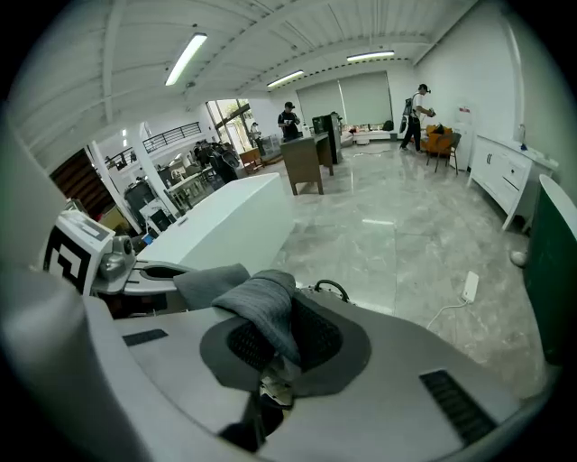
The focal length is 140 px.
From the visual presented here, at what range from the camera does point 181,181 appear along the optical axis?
259.7cm

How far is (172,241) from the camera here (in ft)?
2.55

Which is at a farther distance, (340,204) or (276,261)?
(340,204)

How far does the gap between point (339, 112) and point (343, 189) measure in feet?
14.37

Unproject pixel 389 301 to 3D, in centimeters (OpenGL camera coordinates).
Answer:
(56.6, -43.6, -61.4)

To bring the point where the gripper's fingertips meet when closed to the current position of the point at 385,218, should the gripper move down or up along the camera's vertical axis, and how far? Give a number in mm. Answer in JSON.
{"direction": "up", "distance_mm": 112}

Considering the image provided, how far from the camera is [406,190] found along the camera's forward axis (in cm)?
136.9

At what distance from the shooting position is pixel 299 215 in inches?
60.41

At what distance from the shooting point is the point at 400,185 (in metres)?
1.49

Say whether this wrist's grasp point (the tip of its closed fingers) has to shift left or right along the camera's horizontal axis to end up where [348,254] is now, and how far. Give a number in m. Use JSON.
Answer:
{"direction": "right", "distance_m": 0.446}

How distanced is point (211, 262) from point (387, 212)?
1.51m

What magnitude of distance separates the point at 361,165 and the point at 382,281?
7.797ft

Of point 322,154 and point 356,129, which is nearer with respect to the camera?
point 322,154

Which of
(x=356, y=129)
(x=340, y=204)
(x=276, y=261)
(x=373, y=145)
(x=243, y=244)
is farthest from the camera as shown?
(x=356, y=129)

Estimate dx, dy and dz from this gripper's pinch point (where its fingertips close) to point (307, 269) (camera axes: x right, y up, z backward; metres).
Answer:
(0.140, -0.265, -0.845)

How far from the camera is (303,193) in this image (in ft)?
6.42

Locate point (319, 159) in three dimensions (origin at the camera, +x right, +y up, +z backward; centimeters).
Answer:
(52.4, 114.2, -220.6)

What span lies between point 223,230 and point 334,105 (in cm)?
572.7

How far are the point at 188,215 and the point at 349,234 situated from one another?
142.9cm

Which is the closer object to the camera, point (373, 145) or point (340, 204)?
point (340, 204)

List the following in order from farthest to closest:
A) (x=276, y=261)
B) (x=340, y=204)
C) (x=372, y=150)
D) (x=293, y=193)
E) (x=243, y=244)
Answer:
(x=372, y=150) > (x=293, y=193) > (x=340, y=204) > (x=276, y=261) > (x=243, y=244)

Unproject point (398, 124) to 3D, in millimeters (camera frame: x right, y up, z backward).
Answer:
(3741, 3450, -3313)

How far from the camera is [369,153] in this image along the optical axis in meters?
2.95

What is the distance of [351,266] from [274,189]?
0.81m

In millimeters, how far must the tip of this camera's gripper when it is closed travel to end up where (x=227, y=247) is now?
726

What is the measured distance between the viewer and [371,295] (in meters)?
0.68

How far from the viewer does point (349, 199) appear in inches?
59.90
